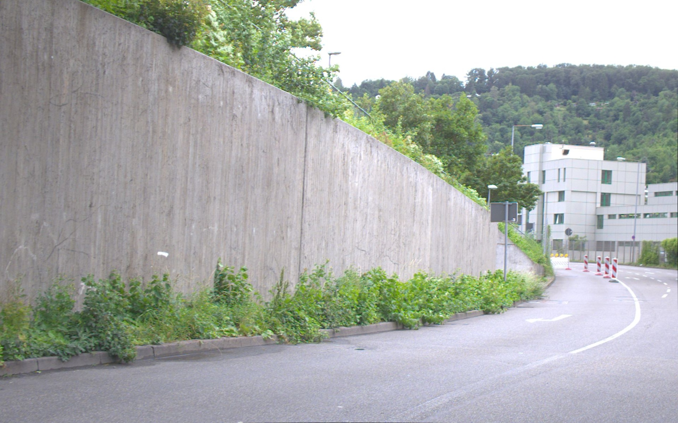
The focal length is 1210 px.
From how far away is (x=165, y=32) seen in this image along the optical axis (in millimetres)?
15773

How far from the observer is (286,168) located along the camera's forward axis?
19076mm

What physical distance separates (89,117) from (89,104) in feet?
0.49

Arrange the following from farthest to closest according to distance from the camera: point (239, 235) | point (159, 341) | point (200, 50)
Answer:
point (239, 235) → point (200, 50) → point (159, 341)

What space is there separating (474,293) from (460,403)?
55.7 feet

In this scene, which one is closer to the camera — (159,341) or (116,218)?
(159,341)

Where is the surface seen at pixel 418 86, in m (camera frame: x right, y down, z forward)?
(3.49, -5.11, 51.74)

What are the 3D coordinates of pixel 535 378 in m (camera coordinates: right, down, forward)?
(2.05, 1.75, 12.45)

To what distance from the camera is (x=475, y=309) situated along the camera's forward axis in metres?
25.7

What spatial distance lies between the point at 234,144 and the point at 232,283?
1.98 meters

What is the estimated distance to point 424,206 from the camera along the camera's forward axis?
27.4 metres

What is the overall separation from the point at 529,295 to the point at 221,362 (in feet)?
81.4

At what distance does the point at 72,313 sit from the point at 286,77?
842cm

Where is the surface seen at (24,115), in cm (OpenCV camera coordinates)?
(-336, -98, 1303)

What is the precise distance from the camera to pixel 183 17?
15989mm

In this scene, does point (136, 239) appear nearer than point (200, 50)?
Yes

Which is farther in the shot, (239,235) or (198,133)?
(239,235)

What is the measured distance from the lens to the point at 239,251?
17622 millimetres

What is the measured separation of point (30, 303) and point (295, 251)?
27.6ft

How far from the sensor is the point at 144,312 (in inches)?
583

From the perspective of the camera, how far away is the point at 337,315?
17656mm

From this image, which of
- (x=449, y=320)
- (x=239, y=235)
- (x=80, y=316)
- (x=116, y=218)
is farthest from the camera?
(x=449, y=320)

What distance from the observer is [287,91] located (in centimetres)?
1898
